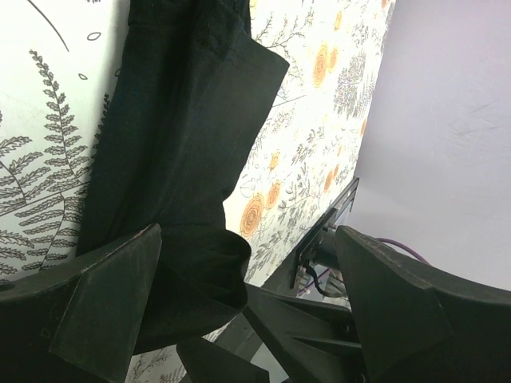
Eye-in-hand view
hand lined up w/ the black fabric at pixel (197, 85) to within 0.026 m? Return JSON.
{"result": false}
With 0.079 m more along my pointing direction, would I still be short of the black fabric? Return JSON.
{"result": false}
